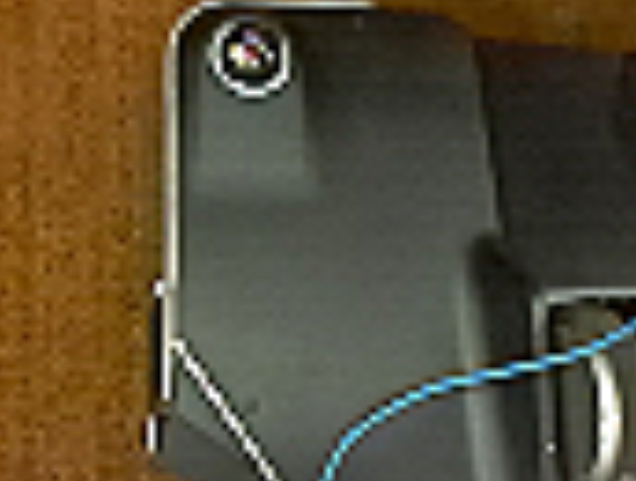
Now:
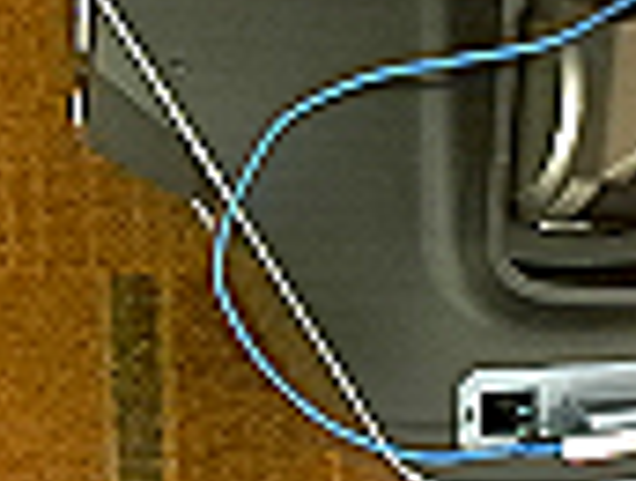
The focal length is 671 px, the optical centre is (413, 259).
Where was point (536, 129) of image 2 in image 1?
[579, 424]
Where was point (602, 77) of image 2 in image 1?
[635, 390]
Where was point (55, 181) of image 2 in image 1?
[108, 478]
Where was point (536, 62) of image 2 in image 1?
[569, 372]
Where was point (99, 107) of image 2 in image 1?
[176, 437]
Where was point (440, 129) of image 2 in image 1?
[488, 428]
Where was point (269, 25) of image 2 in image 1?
[329, 355]
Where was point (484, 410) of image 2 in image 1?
out of view
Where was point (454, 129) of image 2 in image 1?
[501, 427]
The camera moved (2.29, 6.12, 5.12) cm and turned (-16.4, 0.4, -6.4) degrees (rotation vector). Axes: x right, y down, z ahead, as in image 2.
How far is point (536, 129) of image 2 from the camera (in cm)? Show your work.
In image 1: (579, 424)
Lens distortion: small
Corrected for the turn = (579, 424) rotated by (16.4, -0.4, 6.4) degrees = (561, 246)
Shift in y = 246 − 129 = 117 px
Pixels from centre = 246 − 259 = -13 px
Depth = (focal length × move down − pixels from centre × move ahead) / shift = (671 × 6.12 − (-13) × 5.12) / 117 = (4106.52 − (-66.56)) / 117 = 4173.08 / 117 = 35.7 cm
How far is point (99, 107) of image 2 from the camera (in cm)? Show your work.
In image 1: (176, 437)
Lens distortion: small
Corrected for the turn = (176, 437) rotated by (16.4, -0.4, 6.4) degrees = (170, 215)
Shift in y = 215 − 107 = 108 px
Pixels from centre = 215 − 259 = -44 px
Depth = (focal length × move down − pixels from centre × move ahead) / shift = (671 × 6.12 − (-44) × 5.12) / 108 = (4106.52 − (-225.28)) / 108 = 4331.8 / 108 = 40.1 cm
